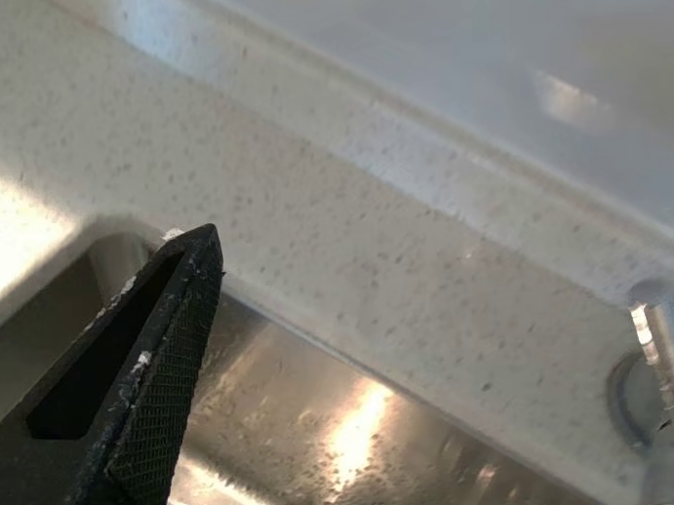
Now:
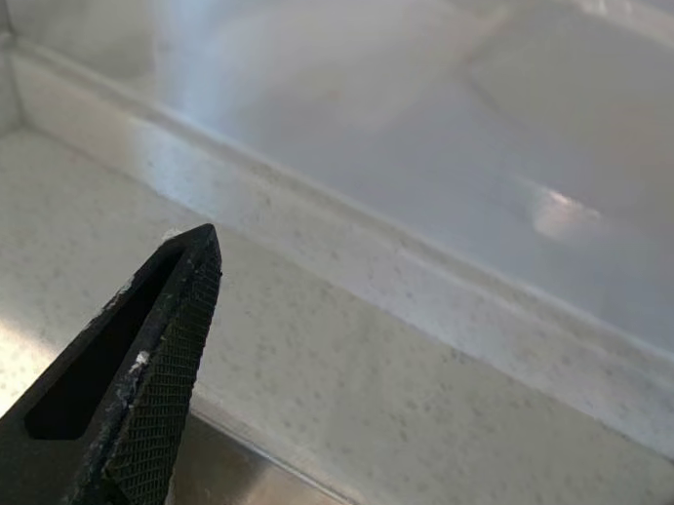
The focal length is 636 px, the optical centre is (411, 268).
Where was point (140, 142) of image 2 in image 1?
out of view
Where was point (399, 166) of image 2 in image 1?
[375, 15]
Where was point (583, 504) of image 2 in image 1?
[543, 350]
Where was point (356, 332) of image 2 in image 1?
[332, 188]
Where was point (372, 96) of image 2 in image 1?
out of view
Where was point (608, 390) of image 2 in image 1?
[575, 247]
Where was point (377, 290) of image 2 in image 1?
[354, 147]
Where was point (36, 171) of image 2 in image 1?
[8, 20]
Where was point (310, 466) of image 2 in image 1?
[284, 307]
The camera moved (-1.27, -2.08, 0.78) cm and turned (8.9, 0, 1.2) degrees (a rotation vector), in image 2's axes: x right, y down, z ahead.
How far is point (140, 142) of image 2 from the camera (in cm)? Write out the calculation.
In image 1: out of view, so can't triangulate
Depth ≈ 33.2 cm
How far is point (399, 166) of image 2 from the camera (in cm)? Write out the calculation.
In image 1: (375, 15)
Lens distortion: small
Corrected for the turn = (375, 15) rotated by (-8.9, 0, -1.2) degrees = (373, 124)
Parallax in y = 124 - 166 = -42 px
Pixels from centre = 124 - 268 = -144 px
Depth = (focal length × move down - pixels from centre × move ahead) / parallax = (636 × (-2.08) - (-144) × 0.78) / (-42) = (-1322.88 - (-112.32)) / (-42) = -1210.56 / (-42) = 28.8 cm
